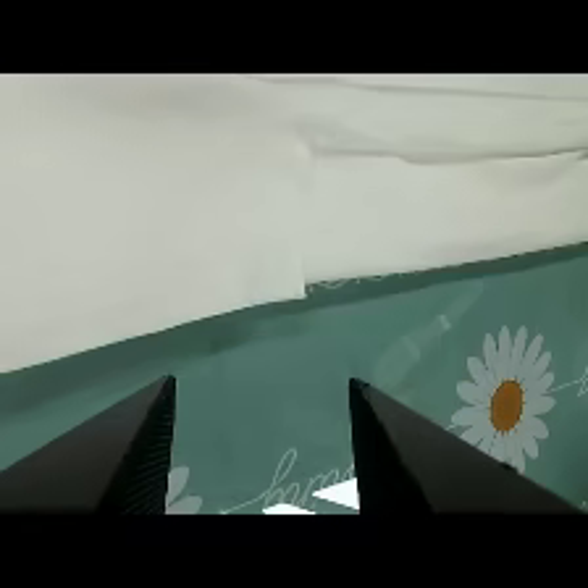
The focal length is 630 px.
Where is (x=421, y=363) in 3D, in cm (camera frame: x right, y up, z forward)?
(9.8, -3.9, 41.9)

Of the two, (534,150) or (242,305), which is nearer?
(242,305)

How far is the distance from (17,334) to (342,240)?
0.187 meters

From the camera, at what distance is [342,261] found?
0.374 m

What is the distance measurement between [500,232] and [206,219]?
0.764 feet

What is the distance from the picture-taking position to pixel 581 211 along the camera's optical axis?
0.499 meters

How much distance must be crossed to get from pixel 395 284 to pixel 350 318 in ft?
0.134

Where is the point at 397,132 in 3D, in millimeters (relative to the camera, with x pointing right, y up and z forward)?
(76, 105, 386)

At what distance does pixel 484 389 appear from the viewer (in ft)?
1.505

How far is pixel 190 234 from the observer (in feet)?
1.046

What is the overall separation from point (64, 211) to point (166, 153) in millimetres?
58

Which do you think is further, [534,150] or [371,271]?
[534,150]

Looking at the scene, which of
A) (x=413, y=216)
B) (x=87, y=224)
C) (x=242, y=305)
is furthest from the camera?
(x=413, y=216)

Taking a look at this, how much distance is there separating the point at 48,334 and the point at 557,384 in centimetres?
40.2

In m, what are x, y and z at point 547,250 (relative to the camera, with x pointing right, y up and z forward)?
(0.209, 0.041, 0.481)

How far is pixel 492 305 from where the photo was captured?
453 mm

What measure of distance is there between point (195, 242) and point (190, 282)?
0.066 feet

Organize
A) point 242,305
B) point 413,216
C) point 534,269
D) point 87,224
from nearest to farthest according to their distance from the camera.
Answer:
point 87,224
point 242,305
point 413,216
point 534,269

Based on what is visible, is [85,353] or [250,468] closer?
[85,353]

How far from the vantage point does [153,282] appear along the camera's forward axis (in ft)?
1.019

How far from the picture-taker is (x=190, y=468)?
1.090 feet

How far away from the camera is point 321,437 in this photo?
379 millimetres

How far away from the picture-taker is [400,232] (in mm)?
397
